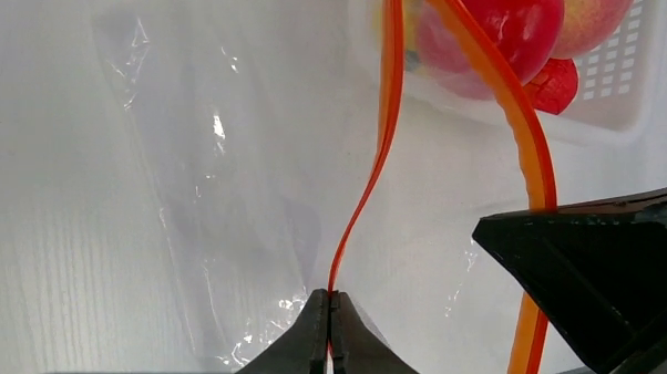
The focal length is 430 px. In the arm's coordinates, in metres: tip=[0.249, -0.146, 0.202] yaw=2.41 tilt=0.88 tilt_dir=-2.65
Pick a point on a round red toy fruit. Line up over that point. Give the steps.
Round red toy fruit: at (517, 9)
Spot straight below the gripper: (238, 256)
Offset right in the image ≈ 0.116 m
Offset up in the image ≈ 0.138 m
Image right, in the arm's axes = (cos(yaw), sin(yaw)) = (cos(2.41), sin(2.41)) = (-0.744, 0.668)
Image up, in the arm's axes = (-sin(yaw), cos(yaw)) = (-0.668, -0.744)
Move = offset right * image right + offset up * image up = 0.116 * (-0.744, 0.668) + 0.138 * (-0.668, -0.744) = (-0.178, -0.025) m
Goal = tip + move = (0.249, -0.146) + (-0.178, -0.025) = (0.071, -0.171) m
Distance to move = sqrt((-0.178)^2 + (-0.025)^2) = 0.180 m
Lined up to begin with (within 0.02 m)? 0.180 >= 0.02, so no
